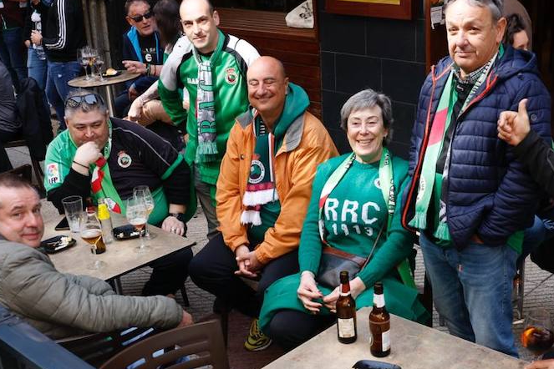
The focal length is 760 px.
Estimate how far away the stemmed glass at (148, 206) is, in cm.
417.6
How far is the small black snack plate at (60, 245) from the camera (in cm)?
407.0
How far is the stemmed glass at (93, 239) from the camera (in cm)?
395.1
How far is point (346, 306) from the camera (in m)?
2.922
